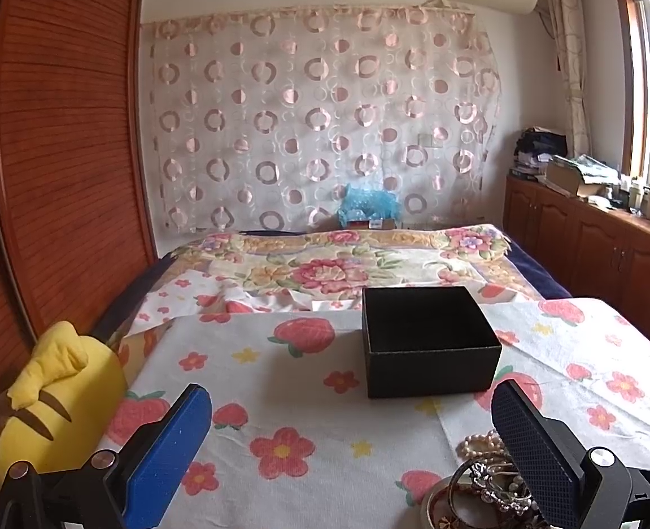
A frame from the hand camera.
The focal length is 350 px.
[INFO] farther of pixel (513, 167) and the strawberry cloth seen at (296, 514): Pixel (513, 167)
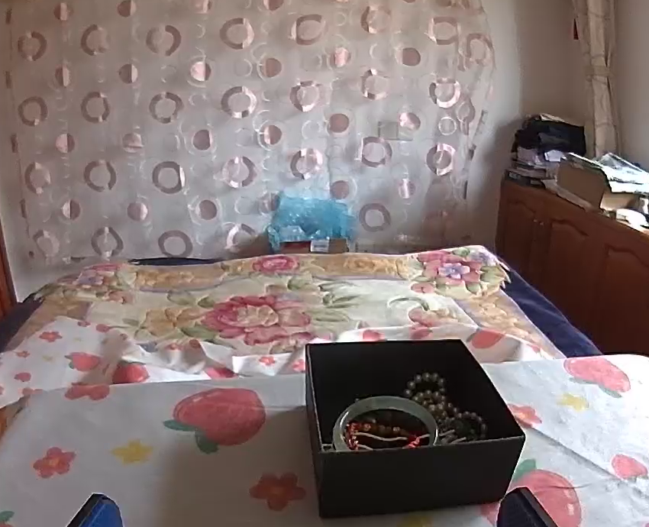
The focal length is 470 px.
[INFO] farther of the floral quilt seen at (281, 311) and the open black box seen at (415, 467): The floral quilt
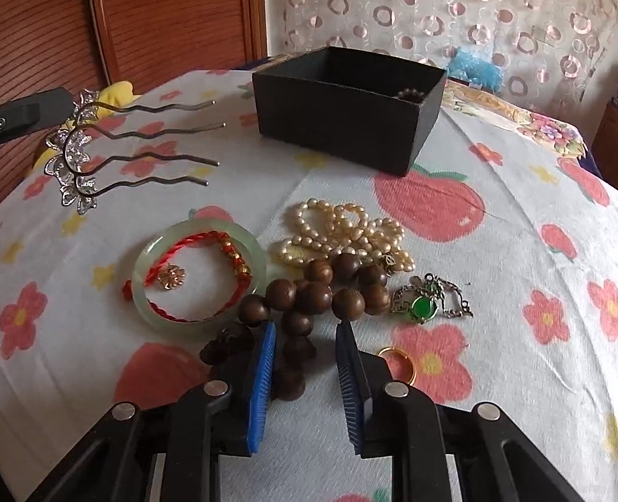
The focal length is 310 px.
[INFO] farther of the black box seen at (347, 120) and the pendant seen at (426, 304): The black box
